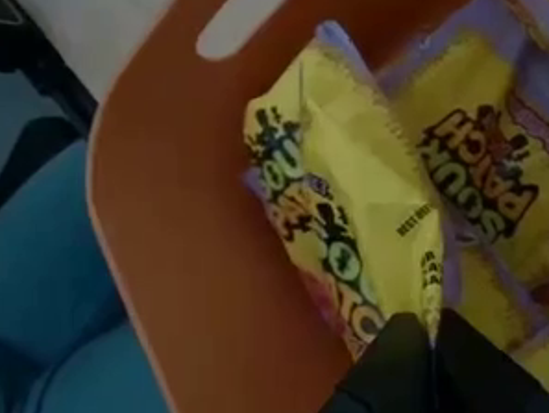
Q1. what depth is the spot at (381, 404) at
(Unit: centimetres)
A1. 6.7 cm

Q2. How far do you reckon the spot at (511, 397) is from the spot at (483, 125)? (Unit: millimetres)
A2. 108 mm

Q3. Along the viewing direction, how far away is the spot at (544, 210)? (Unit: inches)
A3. 6.2 in

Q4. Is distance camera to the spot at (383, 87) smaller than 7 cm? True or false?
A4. False

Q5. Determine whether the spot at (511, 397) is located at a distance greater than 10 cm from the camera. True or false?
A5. False

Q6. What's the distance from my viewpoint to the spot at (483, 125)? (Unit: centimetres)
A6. 16.0 cm

